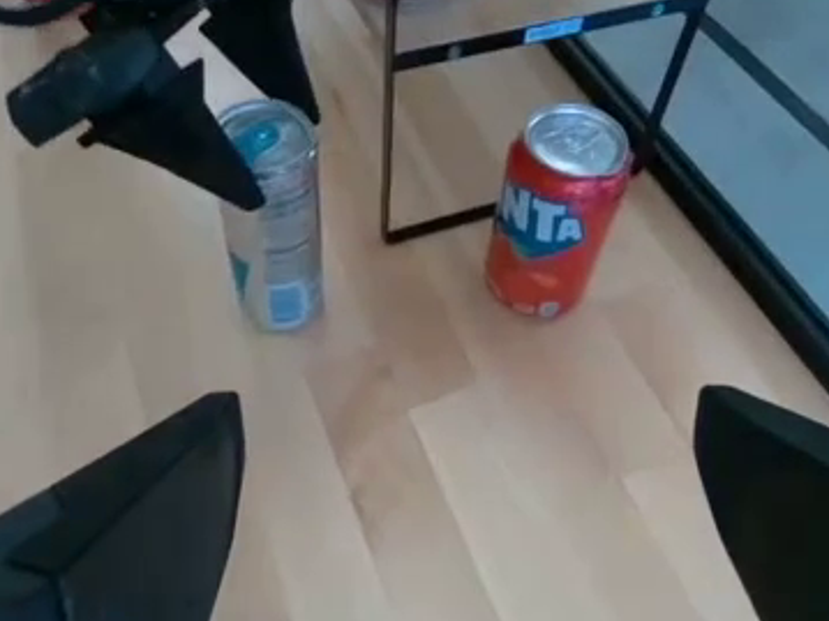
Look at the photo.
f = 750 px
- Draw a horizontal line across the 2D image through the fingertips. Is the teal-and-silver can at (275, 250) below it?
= No.
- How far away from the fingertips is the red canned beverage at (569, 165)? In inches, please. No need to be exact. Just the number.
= 12
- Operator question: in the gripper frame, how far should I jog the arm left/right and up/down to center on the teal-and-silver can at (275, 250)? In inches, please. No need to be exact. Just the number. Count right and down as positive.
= [-3, 2]
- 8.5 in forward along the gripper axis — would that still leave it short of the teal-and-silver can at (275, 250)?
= Yes.
